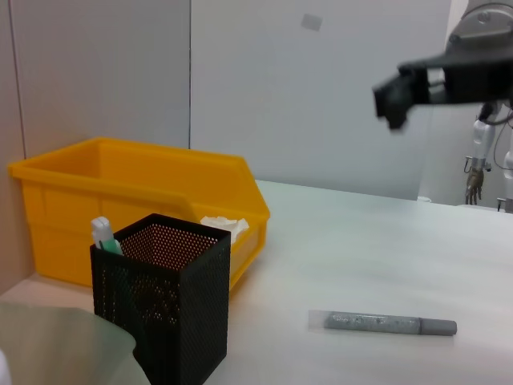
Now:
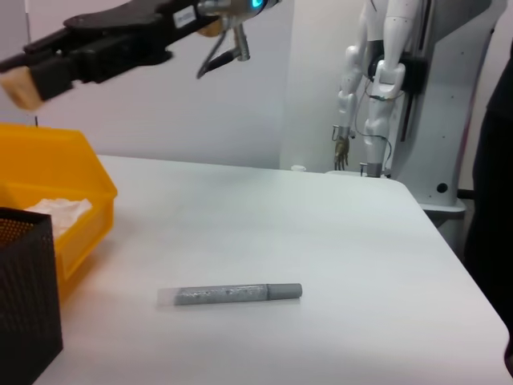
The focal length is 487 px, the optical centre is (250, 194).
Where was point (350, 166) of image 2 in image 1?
[484, 200]
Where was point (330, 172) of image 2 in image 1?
[462, 205]
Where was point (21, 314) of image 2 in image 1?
[203, 317]
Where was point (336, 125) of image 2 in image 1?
[469, 156]
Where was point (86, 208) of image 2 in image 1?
[244, 227]
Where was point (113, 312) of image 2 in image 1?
[267, 326]
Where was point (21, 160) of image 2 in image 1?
[189, 180]
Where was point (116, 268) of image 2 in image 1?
[266, 285]
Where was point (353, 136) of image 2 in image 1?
[489, 169]
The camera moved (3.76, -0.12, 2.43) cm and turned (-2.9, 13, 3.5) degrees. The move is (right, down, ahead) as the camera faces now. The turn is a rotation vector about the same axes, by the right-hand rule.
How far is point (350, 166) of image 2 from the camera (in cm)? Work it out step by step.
Match in image 1: (484, 200)
Lens distortion: small
Without the rotation = (484, 200) rotated by (2.9, -13, -3.5) degrees = (359, 166)
Parallax in x = 359 - 350 = 9 px, too small to triangulate
Estimated depth ~ 243.2 cm
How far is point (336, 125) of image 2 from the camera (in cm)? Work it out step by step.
Match in image 1: (469, 156)
Lens distortion: small
Without the rotation = (469, 156) rotated by (2.9, -13, -3.5) degrees = (344, 125)
Parallax in x = 344 - 336 = 8 px, too small to triangulate
Estimated depth ~ 239.7 cm
